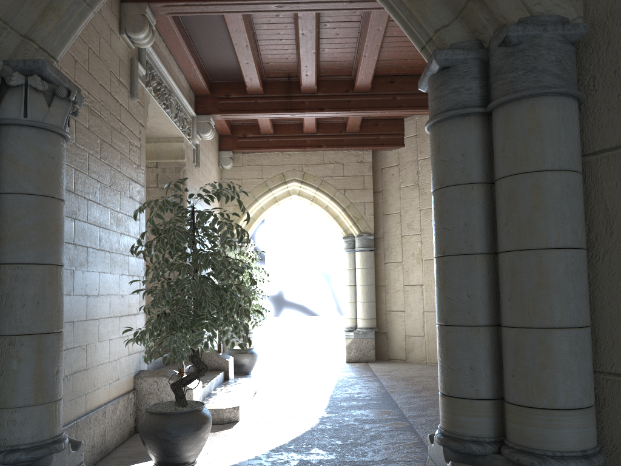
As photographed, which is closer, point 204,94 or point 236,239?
point 204,94

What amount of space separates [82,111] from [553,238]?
2566 mm

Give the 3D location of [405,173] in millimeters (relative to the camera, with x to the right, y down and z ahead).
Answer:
(1302, -1154, 7367)

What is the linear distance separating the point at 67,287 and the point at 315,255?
21.9 feet

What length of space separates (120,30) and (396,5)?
8.04 feet

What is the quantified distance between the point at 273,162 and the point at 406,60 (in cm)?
257

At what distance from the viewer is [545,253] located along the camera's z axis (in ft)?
5.18

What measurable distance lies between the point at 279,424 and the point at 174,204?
5.94 ft

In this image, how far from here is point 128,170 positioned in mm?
3749

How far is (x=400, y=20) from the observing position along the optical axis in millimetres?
1893

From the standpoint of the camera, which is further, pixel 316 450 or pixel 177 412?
pixel 316 450

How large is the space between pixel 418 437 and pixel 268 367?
3.77 m

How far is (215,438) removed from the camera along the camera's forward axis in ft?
11.6

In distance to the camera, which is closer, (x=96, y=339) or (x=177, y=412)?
(x=177, y=412)

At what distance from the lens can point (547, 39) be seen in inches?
63.6

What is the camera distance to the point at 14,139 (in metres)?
1.78

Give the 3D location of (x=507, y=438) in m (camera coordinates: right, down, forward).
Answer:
(0.61, 0.56, 1.66)

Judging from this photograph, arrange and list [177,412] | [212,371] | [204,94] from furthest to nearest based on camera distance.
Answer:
1. [204,94]
2. [212,371]
3. [177,412]

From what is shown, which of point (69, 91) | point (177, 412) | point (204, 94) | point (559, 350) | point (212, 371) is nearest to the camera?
point (559, 350)

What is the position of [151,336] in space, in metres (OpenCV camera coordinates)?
(-0.89, 0.44, 3.03)

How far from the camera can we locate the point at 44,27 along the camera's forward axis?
183cm

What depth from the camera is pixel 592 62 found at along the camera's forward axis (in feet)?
5.56

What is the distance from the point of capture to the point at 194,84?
5.61m
